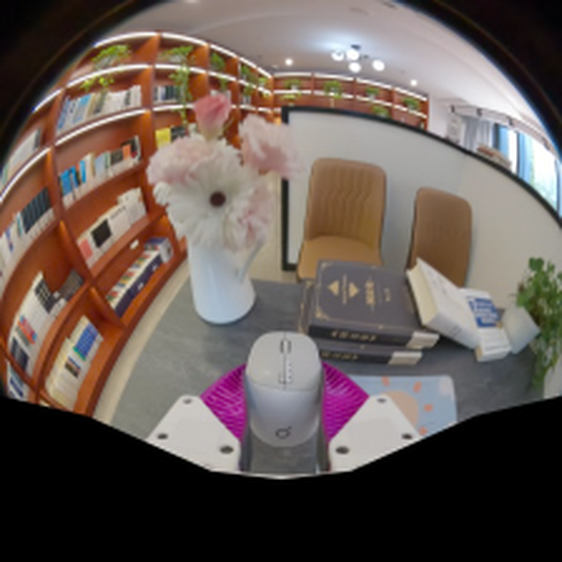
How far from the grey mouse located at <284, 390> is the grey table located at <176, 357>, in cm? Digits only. 31.7
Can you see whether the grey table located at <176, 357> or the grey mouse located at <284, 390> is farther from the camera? grey table
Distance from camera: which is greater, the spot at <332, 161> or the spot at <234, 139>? spot at <234, 139>
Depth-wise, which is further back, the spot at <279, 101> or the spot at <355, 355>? spot at <279, 101>
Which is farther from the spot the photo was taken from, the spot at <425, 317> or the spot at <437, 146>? spot at <437, 146>
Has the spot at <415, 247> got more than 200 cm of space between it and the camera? nope
